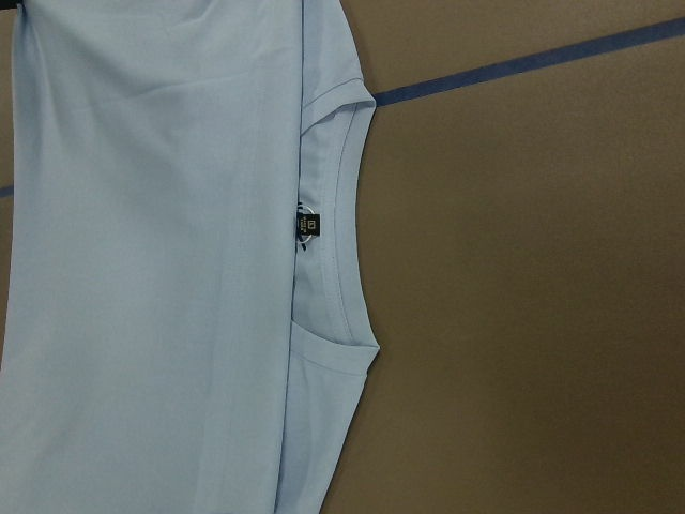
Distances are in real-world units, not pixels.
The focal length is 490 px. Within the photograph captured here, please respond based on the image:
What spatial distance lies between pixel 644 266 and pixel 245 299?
0.239 metres

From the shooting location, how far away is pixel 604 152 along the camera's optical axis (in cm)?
26.9

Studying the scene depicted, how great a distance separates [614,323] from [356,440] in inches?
6.18

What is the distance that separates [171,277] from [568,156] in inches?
11.01

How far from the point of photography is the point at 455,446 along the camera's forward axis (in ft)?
0.897

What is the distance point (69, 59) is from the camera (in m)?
0.462

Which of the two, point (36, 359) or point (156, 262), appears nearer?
point (156, 262)

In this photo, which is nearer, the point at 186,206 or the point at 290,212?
the point at 290,212

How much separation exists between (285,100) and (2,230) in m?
0.308

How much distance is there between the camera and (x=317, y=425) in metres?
0.303

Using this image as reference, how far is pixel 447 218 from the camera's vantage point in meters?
0.296

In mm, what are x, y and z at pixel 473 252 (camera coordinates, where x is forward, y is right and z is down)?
(287, 75, -2)

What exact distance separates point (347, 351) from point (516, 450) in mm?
108

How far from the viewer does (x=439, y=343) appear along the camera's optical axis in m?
0.286

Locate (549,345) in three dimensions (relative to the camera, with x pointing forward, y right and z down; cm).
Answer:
(26.4, 11.0, 4.8)

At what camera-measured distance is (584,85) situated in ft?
0.915

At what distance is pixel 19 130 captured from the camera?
47.2 cm

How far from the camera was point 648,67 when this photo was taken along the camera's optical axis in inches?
10.55

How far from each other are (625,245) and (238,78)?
0.286 meters

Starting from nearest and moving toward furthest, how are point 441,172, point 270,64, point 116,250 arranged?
1. point 441,172
2. point 270,64
3. point 116,250

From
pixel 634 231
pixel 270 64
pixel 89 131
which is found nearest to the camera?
pixel 634 231

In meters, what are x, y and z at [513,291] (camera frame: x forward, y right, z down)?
(0.275, 0.094, 0.020)
